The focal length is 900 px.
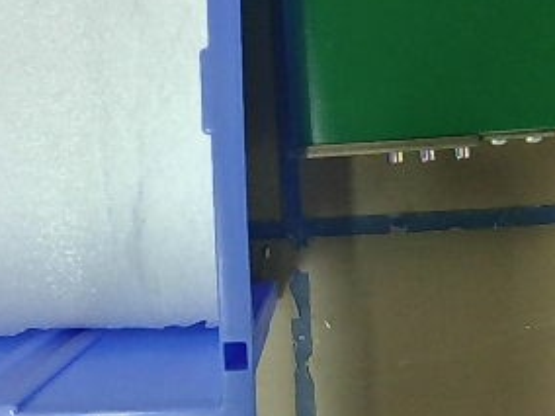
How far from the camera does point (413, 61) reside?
38.2 cm

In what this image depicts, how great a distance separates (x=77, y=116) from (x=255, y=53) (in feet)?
0.295

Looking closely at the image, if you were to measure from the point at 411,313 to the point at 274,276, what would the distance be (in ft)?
0.232

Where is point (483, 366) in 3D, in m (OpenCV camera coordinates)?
(0.103, 0.079, 0.450)

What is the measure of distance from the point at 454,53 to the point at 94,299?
20.4 cm

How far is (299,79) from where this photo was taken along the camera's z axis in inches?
15.37

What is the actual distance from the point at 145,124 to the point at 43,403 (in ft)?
0.470

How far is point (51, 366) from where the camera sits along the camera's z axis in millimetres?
395

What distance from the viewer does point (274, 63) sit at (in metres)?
0.441

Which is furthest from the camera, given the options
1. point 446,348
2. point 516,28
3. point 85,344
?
point 446,348

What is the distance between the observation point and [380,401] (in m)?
0.455

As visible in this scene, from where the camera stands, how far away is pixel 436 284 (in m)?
0.448

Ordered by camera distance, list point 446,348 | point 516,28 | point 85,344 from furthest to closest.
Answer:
point 446,348, point 85,344, point 516,28

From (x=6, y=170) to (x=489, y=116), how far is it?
22.5cm

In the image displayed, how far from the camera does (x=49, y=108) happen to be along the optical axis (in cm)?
43.1

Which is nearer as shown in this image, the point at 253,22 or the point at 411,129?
the point at 411,129

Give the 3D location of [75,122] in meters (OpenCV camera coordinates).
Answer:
(-0.095, -0.041, 0.431)

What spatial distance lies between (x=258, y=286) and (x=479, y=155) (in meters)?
0.128

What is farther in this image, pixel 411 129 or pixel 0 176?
pixel 0 176

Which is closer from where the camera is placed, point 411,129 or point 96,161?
point 411,129

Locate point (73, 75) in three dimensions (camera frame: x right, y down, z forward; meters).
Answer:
(-0.096, -0.063, 0.430)

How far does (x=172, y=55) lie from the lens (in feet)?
1.400

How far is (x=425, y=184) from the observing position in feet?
1.454
